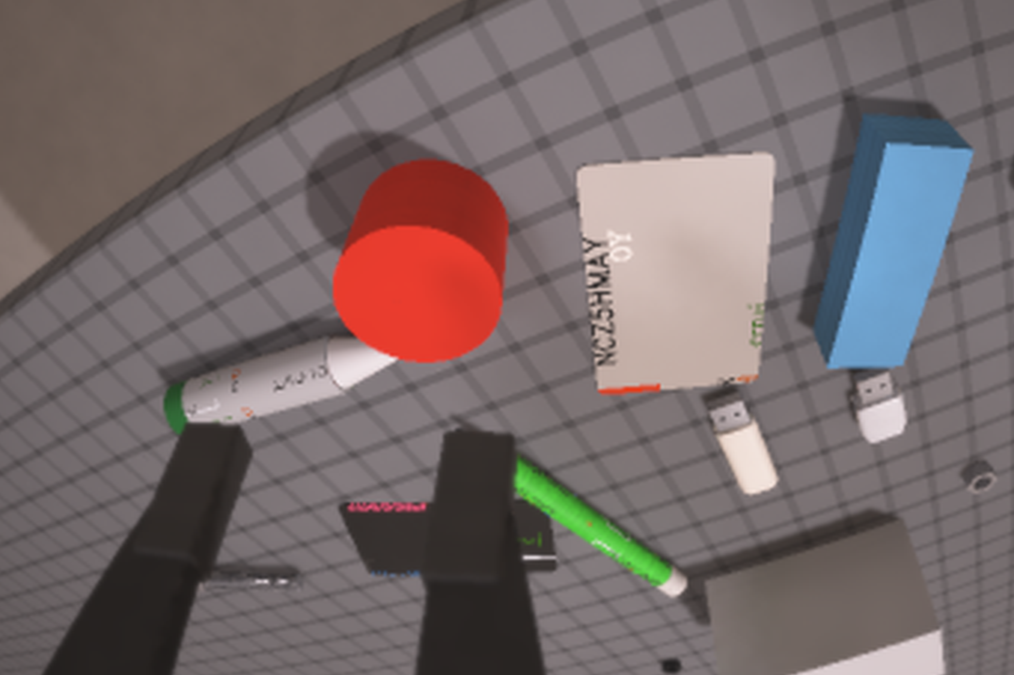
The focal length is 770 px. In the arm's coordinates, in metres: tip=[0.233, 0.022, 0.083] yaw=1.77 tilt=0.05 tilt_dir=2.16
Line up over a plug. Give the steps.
Plug: at (741, 444)
Spot straight below the gripper: (438, 105)
Error right in the picture: about 0.092 m
Error up in the picture: about -0.124 m
Picture right, in the arm's axes = (cos(yaw), sin(yaw)) = (cos(1.77), sin(1.77)) = (-0.198, 0.980)
Picture up, in the arm's axes = (-sin(yaw), cos(yaw)) = (-0.980, -0.198)
Move = error right * picture right + error up * picture up = 0.092 * (-0.198, 0.980) + (-0.124) * (-0.980, -0.198) = (0.103, 0.115) m
New position = tip + move = (0.233, 0.022) + (0.103, 0.115) = (0.336, 0.137) m
Distance to move = sqrt(0.103^2 + 0.115^2) = 0.154 m
Lined up already (within 0.02 m)? 0.154 >= 0.02, so no
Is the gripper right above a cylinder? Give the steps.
Cylinder: at (423, 263)
Spot straight below the gripper: (438, 105)
Error right in the picture: about -0.002 m
Error up in the picture: about -0.026 m
Picture right, in the arm's axes = (cos(yaw), sin(yaw)) = (cos(1.77), sin(1.77)) = (-0.198, 0.980)
Picture up, in the arm's axes = (-sin(yaw), cos(yaw)) = (-0.980, -0.198)
Move = error right * picture right + error up * picture up = -0.002 * (-0.198, 0.980) + (-0.026) * (-0.980, -0.198) = (0.026, 0.003) m
New position = tip + move = (0.233, 0.022) + (0.026, 0.003) = (0.259, 0.025) m
Distance to move = sqrt(0.026^2 + 0.003^2) = 0.026 m
Lined up (within 0.02 m)? 0.026 >= 0.02, so no
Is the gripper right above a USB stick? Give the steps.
USB stick: at (878, 405)
Spot straight below the gripper: (438, 105)
Error right in the picture: about 0.140 m
Error up in the picture: about -0.107 m
Picture right, in the arm's axes = (cos(yaw), sin(yaw)) = (cos(1.77), sin(1.77)) = (-0.198, 0.980)
Picture up, in the arm's axes = (-sin(yaw), cos(yaw)) = (-0.980, -0.198)
Move = error right * picture right + error up * picture up = 0.140 * (-0.198, 0.980) + (-0.107) * (-0.980, -0.198) = (0.077, 0.158) m
New position = tip + move = (0.233, 0.022) + (0.077, 0.158) = (0.310, 0.180) m
Distance to move = sqrt(0.077^2 + 0.158^2) = 0.176 m
Lined up (within 0.02 m)? 0.176 >= 0.02, so no
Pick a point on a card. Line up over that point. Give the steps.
Card: at (676, 269)
Spot straight below the gripper: (438, 105)
Error right in the picture: about 0.064 m
Error up in the picture: about -0.053 m
Picture right, in the arm's axes = (cos(yaw), sin(yaw)) = (cos(1.77), sin(1.77)) = (-0.198, 0.980)
Picture up, in the arm's axes = (-sin(yaw), cos(yaw)) = (-0.980, -0.198)
Move = error right * picture right + error up * picture up = 0.064 * (-0.198, 0.980) + (-0.053) * (-0.980, -0.198) = (0.039, 0.073) m
New position = tip + move = (0.233, 0.022) + (0.039, 0.073) = (0.272, 0.095) m
Distance to move = sqrt(0.039^2 + 0.073^2) = 0.083 m
Lined up already (within 0.02 m)? 0.083 >= 0.02, so no
